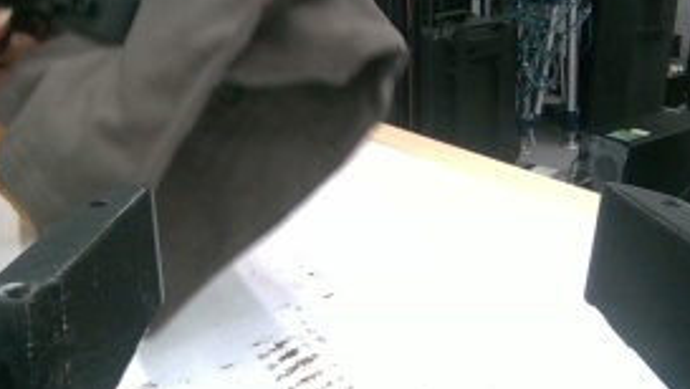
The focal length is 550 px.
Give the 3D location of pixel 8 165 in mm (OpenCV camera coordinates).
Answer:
(-158, -14, 250)

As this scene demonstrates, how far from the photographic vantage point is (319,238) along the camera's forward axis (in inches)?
17.56

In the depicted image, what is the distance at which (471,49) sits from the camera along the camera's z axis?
6.676 feet

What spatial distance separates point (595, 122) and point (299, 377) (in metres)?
2.36

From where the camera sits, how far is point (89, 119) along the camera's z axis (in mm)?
235

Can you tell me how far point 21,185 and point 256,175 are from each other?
0.11 metres

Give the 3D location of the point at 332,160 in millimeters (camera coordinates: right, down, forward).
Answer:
(-6, -16, 257)

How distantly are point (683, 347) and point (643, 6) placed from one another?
2421mm

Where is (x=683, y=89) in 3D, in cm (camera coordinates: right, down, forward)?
(165.6, -51.6, 273.1)

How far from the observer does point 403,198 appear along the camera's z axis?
1.661 ft

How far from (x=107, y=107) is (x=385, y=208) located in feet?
0.97

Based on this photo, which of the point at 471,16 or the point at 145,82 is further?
the point at 471,16

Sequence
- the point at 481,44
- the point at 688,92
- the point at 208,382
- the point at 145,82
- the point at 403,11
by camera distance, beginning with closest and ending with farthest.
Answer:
the point at 145,82, the point at 208,382, the point at 403,11, the point at 481,44, the point at 688,92

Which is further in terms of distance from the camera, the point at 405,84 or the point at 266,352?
the point at 405,84

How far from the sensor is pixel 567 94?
7.965 ft

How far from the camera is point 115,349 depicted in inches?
3.14

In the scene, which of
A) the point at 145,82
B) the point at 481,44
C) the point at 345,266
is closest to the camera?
the point at 145,82

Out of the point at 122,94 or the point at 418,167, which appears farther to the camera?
the point at 418,167

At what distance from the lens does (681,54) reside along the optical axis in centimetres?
279.4

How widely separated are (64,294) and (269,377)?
0.25 metres

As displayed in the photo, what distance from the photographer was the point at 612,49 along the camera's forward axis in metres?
2.22

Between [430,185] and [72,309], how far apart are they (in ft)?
1.56

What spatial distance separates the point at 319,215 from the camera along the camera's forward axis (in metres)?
0.48
